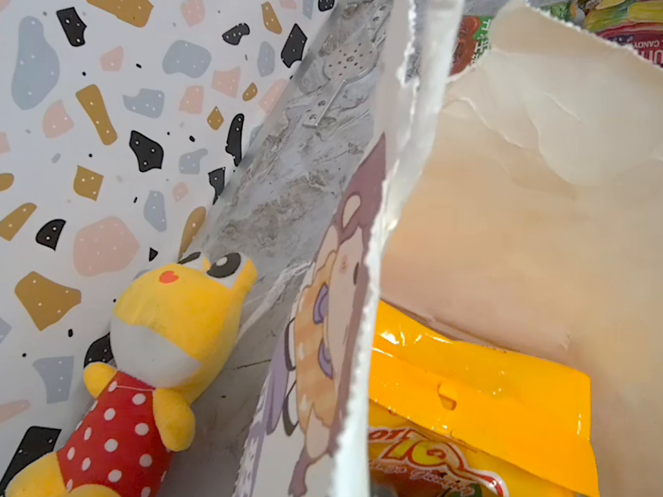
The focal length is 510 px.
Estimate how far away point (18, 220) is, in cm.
40.4
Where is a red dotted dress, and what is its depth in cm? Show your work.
Location: (114, 455)
Edges: (80, 423), (167, 469)
Apparent size = sqrt((167 - 80)^2 + (469 - 423)^2) = 98 px
Real size ≈ 6.8 cm
Depth = focal length * real size / apparent size = 510 * 6.8 / 98 = 35.4 cm
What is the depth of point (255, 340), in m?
0.430
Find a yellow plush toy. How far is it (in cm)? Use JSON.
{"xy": [175, 316], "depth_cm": 36.6}
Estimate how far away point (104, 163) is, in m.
0.462
